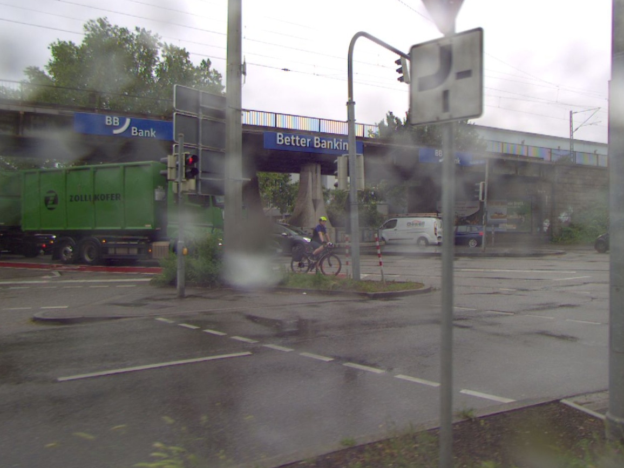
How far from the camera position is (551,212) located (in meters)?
42.7

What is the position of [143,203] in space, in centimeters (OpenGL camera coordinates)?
(-625, 109, -1973)

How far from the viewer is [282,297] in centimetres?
1079

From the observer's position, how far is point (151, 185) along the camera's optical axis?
19626mm

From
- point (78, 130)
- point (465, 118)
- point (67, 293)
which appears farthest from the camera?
point (78, 130)

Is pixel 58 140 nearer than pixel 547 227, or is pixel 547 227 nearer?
pixel 58 140

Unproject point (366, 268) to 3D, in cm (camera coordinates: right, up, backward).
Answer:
(138, -83, -1352)

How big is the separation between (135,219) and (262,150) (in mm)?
11607

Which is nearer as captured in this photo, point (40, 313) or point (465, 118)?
point (465, 118)

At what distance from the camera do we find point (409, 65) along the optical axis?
2747 mm

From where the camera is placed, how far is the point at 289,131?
29.6 m

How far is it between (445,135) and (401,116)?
0.25m

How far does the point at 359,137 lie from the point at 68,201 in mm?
17351

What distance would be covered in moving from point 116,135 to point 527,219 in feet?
104

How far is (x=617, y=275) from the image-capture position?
10.8ft

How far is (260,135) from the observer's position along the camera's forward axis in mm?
30131

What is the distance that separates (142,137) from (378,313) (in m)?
18.0

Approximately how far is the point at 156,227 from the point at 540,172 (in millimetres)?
33716

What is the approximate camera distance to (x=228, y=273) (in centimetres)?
1344

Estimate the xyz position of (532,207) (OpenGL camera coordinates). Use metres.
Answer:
(17.64, 2.10, -42.51)

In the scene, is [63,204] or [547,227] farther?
[547,227]

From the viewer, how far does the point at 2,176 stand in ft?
76.4

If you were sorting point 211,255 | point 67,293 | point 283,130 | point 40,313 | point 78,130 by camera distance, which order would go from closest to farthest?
point 40,313, point 67,293, point 211,255, point 78,130, point 283,130
